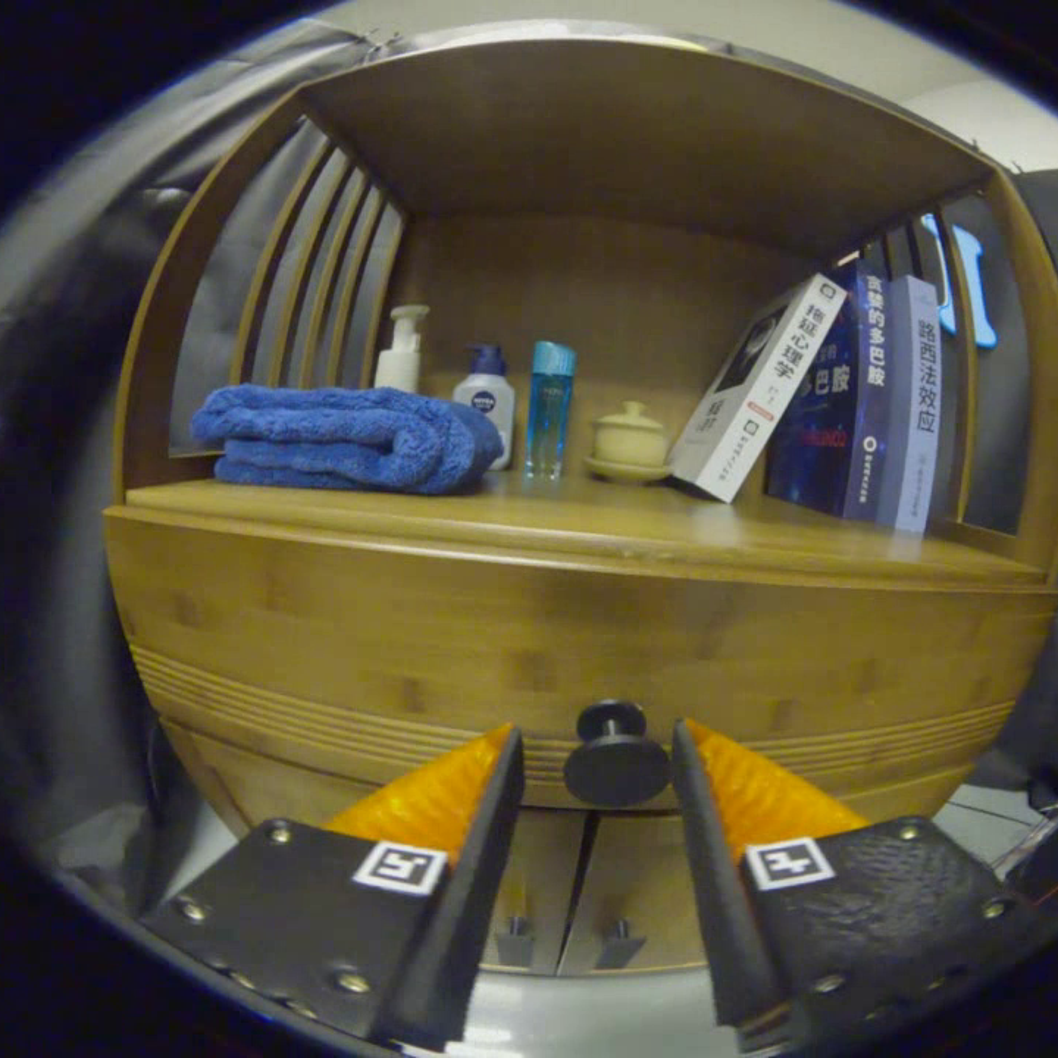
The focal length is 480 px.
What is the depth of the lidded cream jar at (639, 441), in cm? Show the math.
Physical span ≈ 7.0 cm
Endpoints: (592, 439), (670, 443)
Span in pixels = √((670 - 592)² + (443 - 439)²) = 78 px
Depth = focal length × physical span / span in pixels = 480 × 7.0 / 78 = 43.1 cm
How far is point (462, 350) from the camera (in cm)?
48.5
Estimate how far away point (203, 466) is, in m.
0.224
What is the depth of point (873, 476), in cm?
34.6
